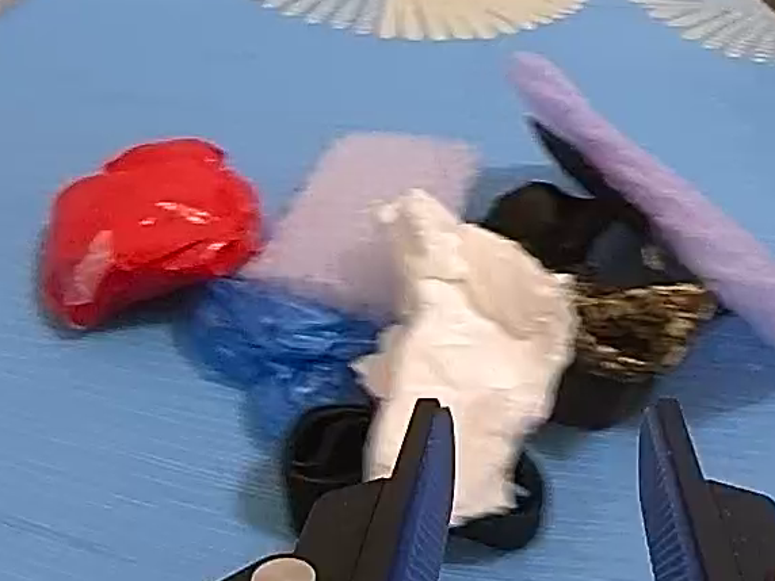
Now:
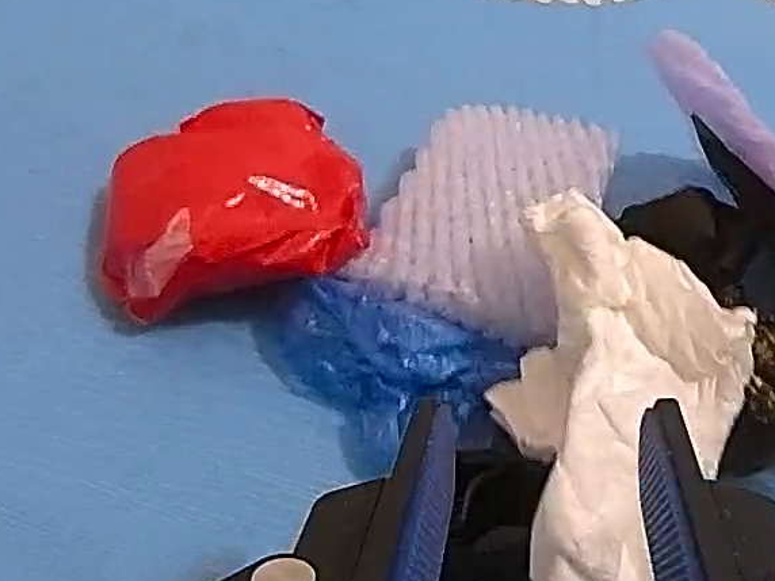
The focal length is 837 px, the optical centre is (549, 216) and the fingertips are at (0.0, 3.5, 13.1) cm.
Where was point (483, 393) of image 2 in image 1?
[350, 363]
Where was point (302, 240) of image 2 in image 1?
[202, 249]
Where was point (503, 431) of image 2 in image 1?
[365, 392]
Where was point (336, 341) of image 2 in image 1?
[232, 331]
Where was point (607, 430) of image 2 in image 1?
[429, 375]
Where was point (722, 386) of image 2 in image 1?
[547, 342]
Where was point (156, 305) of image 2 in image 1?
[88, 311]
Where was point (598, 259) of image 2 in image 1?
[429, 241]
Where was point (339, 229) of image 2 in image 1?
[234, 240]
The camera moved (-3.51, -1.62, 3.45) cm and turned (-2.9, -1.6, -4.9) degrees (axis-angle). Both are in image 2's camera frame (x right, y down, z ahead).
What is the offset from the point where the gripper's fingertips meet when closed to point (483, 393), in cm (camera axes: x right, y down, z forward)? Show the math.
Same point in image 1: (350, 363)
Lens distortion: small
With the camera's turn undone = (350, 363) rotated by (2.9, 1.6, 4.9) degrees = (366, 303)
Disparity in x = 366 - 483 = -117 px
Pixels from centre = 366 - 549 = -183 px
Depth = (focal length * move right - pixels from centre * move ahead) / disparity = (837 * (-3.51) - (-183) * 3.45) / (-117) = (-2937.87 - (-631.35)) / (-117) = -2306.52 / (-117) = 19.7 cm
Right of the camera = (x - centre x) * depth / focal length = (483 - 549) * 19.7 / 837 = -1.6 cm
Down from the camera = (y - centre y) * depth / focal length = (393 - 216) * 19.7 / 837 = 4.2 cm
Offset = (right, down, depth) - fingertips = (-1.6, 4.2, 19.7) - (0.0, 3.5, 13.1) = (-1.6, 0.7, 6.6) cm
Would closing now pinch that exact spot? no
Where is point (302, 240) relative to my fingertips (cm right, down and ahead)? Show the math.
Same point in image 1: (202, 249)
Lens distortion: too large to triangulate
Estimated depth ≈ 19.8 cm
Right of the camera ≈ -6.0 cm
Down from the camera ≈ 0.6 cm
Offset = (right, down, depth) - fingertips = (-6.0, 0.6, 19.8) - (0.0, 3.5, 13.1) = (-6.0, -2.9, 6.7) cm
Would closing now pinch that exact spot? no
